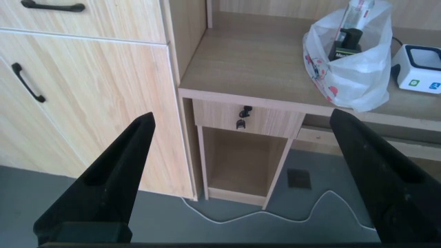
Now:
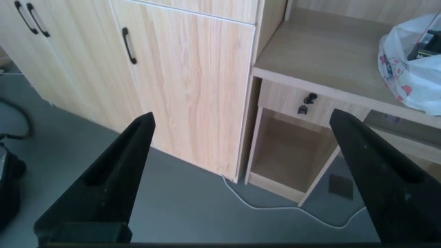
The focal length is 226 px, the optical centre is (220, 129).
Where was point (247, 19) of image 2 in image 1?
[156, 39]
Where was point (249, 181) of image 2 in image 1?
[209, 196]
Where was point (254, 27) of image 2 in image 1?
[167, 47]
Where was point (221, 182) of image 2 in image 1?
[181, 204]
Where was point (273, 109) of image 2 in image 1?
[212, 126]
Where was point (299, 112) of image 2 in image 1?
[237, 127]
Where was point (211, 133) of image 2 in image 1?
[155, 159]
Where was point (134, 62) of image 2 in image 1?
[42, 100]
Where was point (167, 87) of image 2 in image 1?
[91, 121]
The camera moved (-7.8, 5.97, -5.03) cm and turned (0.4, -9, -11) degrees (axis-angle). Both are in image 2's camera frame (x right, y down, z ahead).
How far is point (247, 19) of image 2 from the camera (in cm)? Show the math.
Same point in image 1: (156, 39)
Lens distortion: small
With the camera's turn undone = (156, 39) rotated by (-0.4, 9, 11) degrees = (210, 36)
Disparity in x = 210 - 247 = -37 px
Pixels from centre = 210 - 220 = -10 px
Depth = (focal length · move right - pixels from centre · move ahead) / disparity = (226 · (-7.8) - (-10) · (-5.03)) / (-37) = (-1762.8 - 50.3) / (-37) = -1813.1 / (-37) = 49.0 cm
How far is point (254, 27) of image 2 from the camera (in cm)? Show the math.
Same point in image 1: (167, 47)
Lens distortion: small
With the camera's turn undone = (167, 47) rotated by (-0.4, 9, 11) degrees = (219, 45)
Disparity in x = 219 - 254 = -35 px
Pixels from centre = 219 - 220 = -1 px
Depth = (focal length · move right - pixels from centre · move ahead) / disparity = (226 · (-7.8) - (-1) · (-5.03)) / (-35) = (-1762.8 - 5.03) / (-35) = -1767.83 / (-35) = 50.5 cm
